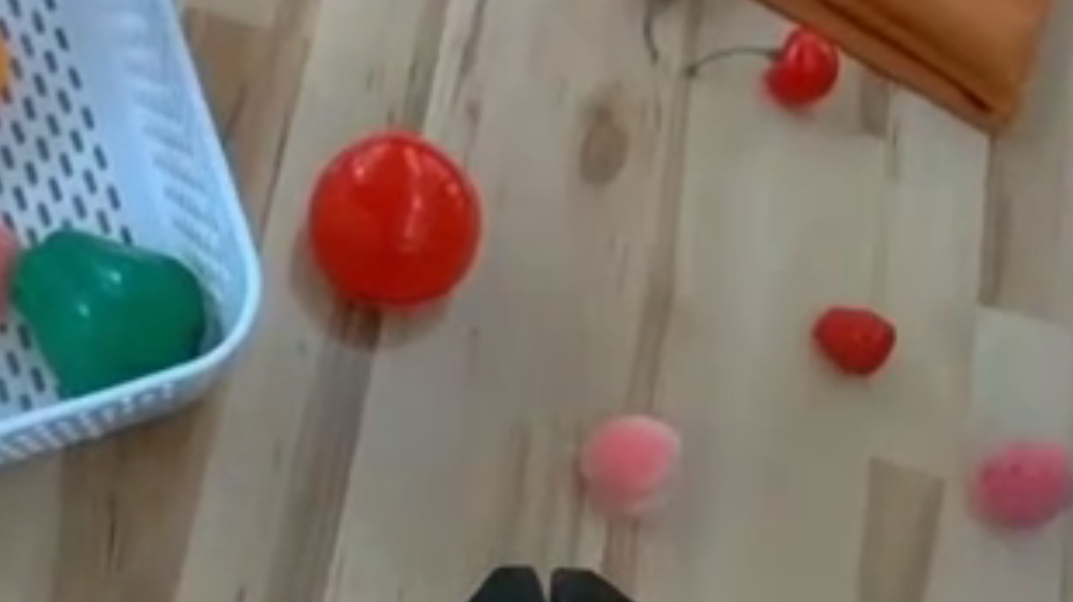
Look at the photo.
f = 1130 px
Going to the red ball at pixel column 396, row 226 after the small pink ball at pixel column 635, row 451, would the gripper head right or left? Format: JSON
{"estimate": "left"}

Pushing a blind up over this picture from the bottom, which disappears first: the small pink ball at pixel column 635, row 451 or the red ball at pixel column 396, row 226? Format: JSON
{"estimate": "the small pink ball"}

